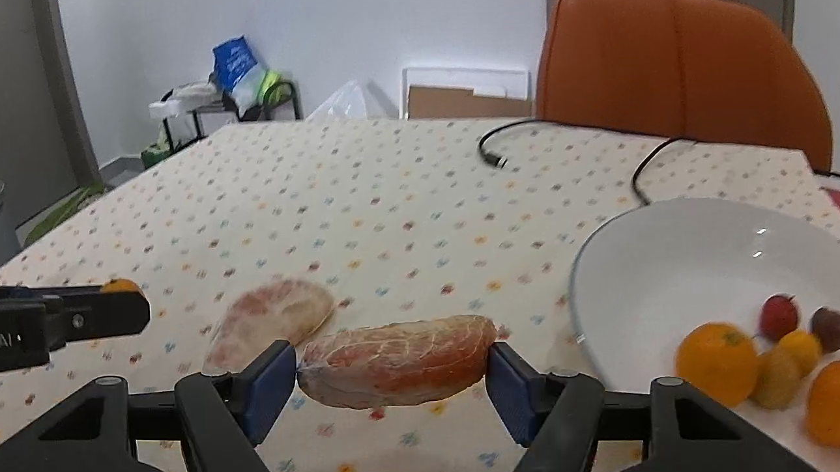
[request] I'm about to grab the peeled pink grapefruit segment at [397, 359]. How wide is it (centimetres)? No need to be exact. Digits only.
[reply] 2
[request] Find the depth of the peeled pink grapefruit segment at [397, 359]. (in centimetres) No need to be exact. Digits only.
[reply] 12
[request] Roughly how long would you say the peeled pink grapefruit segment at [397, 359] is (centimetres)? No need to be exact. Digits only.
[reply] 5
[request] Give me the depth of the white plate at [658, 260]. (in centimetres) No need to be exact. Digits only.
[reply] 25
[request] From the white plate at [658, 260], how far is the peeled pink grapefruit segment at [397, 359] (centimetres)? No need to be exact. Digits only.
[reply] 19
